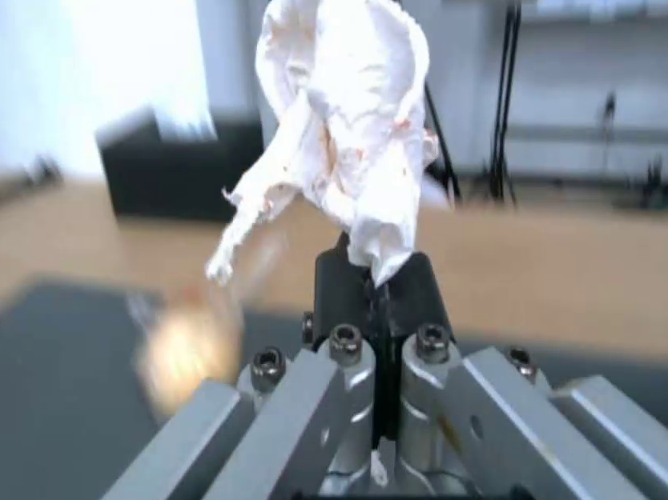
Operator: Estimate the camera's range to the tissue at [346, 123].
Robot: about 10.7 centimeters
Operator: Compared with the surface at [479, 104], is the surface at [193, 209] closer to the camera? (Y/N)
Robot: Y
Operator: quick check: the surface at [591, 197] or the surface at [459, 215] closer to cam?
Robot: the surface at [459, 215]
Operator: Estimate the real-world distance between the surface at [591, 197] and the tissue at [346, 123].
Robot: about 293.7 centimeters
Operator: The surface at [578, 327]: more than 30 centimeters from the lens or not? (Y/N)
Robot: Y
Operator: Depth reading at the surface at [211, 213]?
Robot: about 55.3 centimeters
